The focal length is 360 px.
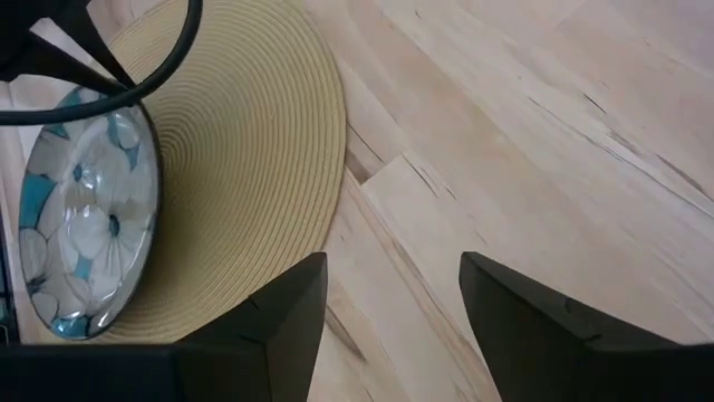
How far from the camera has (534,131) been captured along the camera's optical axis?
8.00 inches

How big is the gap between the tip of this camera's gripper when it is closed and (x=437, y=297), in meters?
0.107

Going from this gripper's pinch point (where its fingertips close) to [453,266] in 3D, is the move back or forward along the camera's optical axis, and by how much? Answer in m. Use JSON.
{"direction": "forward", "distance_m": 0.096}

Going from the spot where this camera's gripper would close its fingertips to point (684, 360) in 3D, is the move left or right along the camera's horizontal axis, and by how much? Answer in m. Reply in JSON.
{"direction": "right", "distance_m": 0.027}

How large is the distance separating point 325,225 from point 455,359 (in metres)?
0.113

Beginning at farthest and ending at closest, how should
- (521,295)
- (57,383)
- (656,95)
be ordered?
(656,95) → (521,295) → (57,383)

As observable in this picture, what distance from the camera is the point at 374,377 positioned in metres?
0.208

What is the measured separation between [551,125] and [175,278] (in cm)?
28.4

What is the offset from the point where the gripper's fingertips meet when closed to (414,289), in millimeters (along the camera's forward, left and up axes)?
(101, -22, -32)

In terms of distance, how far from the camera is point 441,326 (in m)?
0.200

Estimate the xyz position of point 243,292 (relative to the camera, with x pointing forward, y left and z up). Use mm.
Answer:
(255, 82, -62)

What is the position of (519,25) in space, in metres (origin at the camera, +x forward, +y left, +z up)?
(0.220, -0.099, 0.110)

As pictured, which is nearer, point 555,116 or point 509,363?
point 509,363

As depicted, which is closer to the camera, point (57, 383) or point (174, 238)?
point (57, 383)

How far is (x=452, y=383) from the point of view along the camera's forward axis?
0.630ft

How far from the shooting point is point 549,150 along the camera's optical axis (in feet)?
0.649

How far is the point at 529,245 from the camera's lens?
192 mm

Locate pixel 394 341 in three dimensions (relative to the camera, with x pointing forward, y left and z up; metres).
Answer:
(0.209, -0.020, -0.079)

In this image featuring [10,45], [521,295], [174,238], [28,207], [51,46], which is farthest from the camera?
[28,207]

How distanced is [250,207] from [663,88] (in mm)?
259

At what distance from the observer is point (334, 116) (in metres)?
0.258

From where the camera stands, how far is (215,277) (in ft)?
0.875

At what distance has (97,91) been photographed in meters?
0.254

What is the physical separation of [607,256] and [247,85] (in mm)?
277

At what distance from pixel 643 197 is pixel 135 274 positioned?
0.323 m

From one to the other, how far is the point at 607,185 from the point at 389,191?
0.385 feet

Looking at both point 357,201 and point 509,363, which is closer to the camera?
point 509,363
